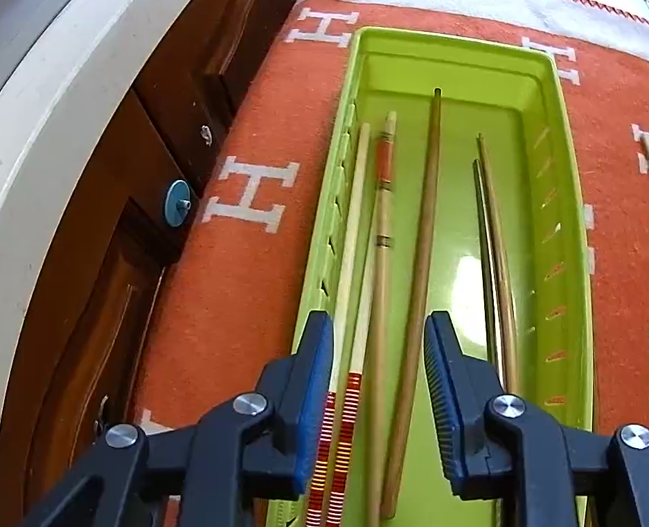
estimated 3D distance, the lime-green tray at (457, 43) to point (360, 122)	7 centimeters.
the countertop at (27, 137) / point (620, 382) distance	30 centimeters.
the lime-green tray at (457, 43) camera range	21 centimeters.
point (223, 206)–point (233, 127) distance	6 centimeters.
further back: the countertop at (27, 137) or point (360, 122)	Point (360, 122).
